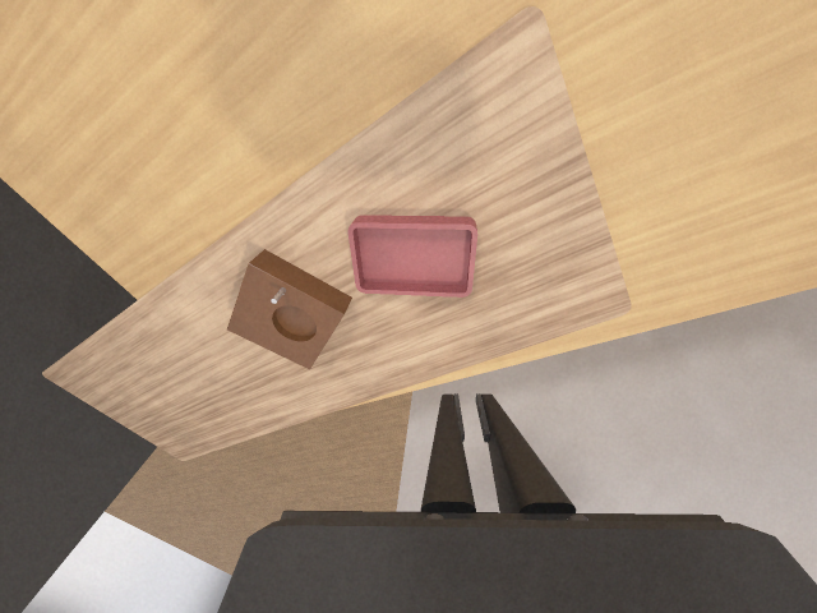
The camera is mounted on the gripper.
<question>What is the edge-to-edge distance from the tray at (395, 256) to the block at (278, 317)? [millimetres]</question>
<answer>23 mm</answer>
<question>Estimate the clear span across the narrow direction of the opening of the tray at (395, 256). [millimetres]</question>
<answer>55 mm</answer>
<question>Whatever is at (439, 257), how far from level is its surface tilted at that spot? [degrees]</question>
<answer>0°</answer>
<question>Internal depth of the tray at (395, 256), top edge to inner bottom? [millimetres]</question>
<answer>13 mm</answer>
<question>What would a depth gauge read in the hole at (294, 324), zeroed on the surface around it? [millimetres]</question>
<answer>8 mm</answer>
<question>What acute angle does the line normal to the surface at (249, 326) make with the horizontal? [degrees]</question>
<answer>90°</answer>
